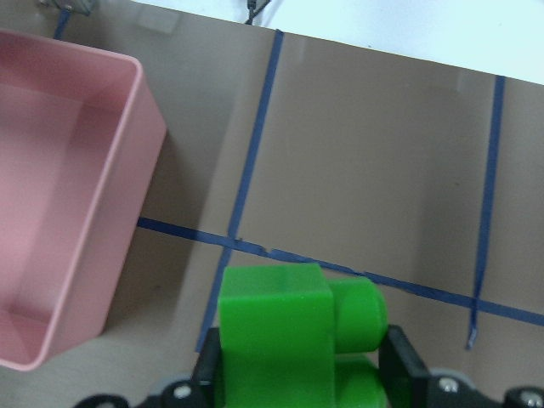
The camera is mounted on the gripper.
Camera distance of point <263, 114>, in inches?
About 16.2 inches.
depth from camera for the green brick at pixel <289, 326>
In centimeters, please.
About 13.0 centimeters.
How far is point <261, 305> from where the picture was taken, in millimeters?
About 129 millimeters.
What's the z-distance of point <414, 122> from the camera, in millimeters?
About 406 millimeters.
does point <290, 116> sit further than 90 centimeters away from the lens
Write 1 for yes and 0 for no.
0
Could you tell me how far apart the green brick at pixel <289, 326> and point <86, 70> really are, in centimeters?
About 31.8 centimeters.
